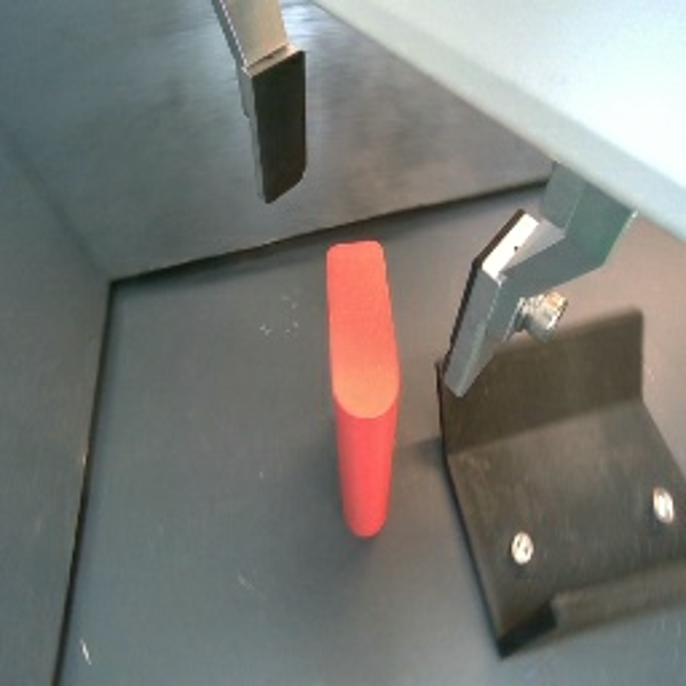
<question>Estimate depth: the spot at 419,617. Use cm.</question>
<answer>Approximately 20.5 cm</answer>
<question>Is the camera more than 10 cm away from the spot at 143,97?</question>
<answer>Yes</answer>
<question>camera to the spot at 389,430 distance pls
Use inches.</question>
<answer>Approximately 6.1 in</answer>
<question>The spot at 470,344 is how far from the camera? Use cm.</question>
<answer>Approximately 13.3 cm</answer>
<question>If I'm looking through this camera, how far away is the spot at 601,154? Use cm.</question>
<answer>Approximately 6.2 cm</answer>
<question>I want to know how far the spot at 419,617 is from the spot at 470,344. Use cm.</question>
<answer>Approximately 12.4 cm</answer>
